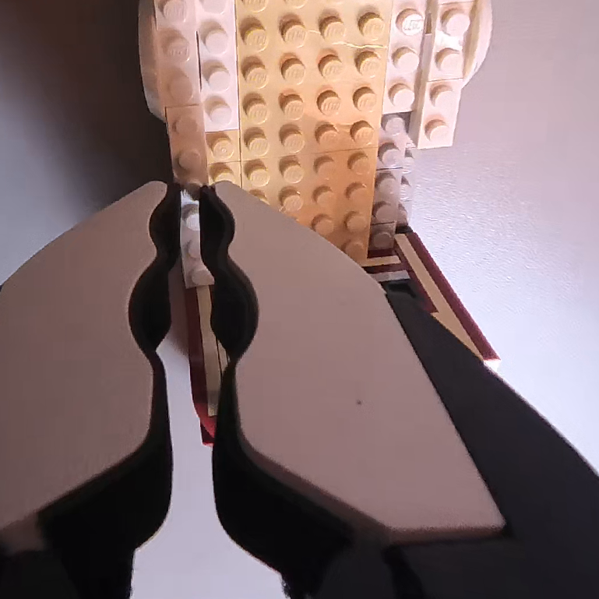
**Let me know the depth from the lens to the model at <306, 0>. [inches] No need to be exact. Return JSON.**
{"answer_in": 5}

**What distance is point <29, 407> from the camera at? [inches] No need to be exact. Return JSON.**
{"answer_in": 3}

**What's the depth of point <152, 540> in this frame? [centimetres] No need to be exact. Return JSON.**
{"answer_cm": 27}

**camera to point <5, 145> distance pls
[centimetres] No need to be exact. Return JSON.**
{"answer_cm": 14}

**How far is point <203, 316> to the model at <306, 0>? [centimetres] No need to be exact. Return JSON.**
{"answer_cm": 7}

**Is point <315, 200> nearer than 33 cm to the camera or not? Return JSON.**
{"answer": true}

